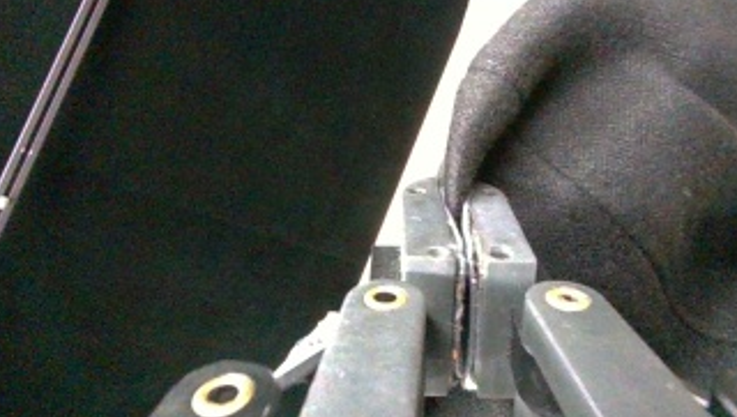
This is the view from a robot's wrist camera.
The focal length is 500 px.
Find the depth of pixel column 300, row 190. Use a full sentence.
The range from the camera to pixel column 300, row 190 is 1.38 m.

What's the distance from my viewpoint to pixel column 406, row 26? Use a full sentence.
Along the camera's viewing axis, pixel column 406, row 26 is 1.41 m out.

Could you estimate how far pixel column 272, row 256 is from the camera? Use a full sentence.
The camera is separated from pixel column 272, row 256 by 1.39 m.

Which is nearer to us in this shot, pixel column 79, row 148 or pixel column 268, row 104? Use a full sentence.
When pixel column 79, row 148 and pixel column 268, row 104 are compared by distance to the camera, the closer is pixel column 79, row 148.

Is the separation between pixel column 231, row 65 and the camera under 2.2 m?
Yes.

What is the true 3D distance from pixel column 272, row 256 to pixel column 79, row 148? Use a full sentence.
The direct distance between pixel column 272, row 256 and pixel column 79, row 148 works out to 0.53 m.

